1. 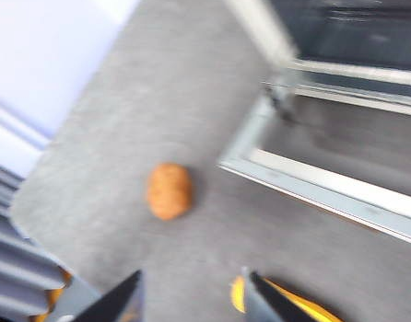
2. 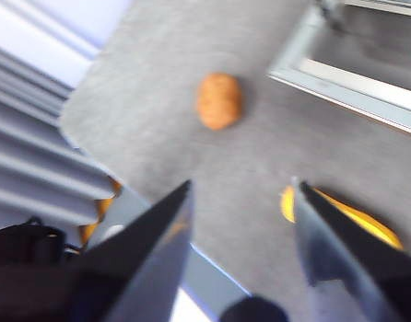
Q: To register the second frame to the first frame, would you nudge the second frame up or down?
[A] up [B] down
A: [B]
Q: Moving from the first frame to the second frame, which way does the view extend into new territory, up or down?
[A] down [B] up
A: [A]
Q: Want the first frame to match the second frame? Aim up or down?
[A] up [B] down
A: [B]
